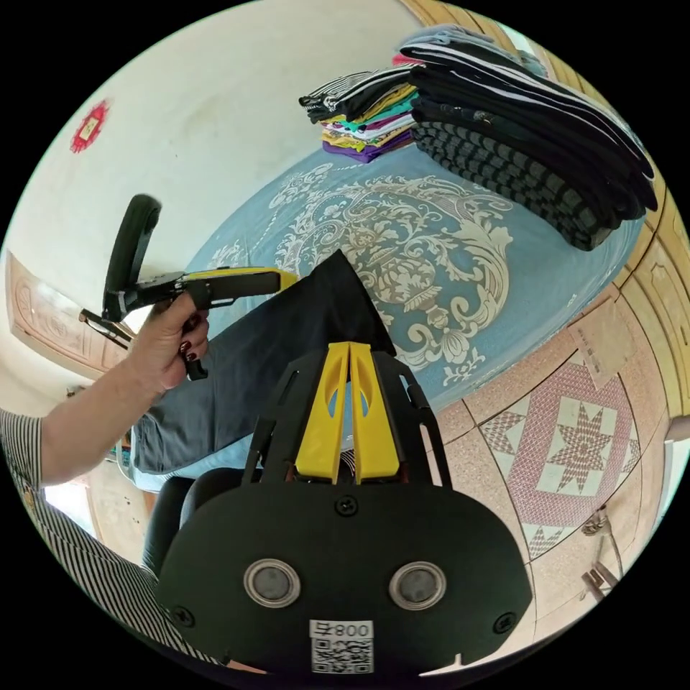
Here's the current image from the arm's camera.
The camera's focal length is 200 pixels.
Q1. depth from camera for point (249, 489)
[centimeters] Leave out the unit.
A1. 4.6

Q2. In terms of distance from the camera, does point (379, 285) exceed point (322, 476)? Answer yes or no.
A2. yes

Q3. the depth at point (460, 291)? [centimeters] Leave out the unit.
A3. 15.7

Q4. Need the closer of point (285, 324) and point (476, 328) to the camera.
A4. point (476, 328)

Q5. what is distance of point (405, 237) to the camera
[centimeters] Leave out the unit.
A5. 20.0

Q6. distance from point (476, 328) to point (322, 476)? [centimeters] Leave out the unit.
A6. 16.8

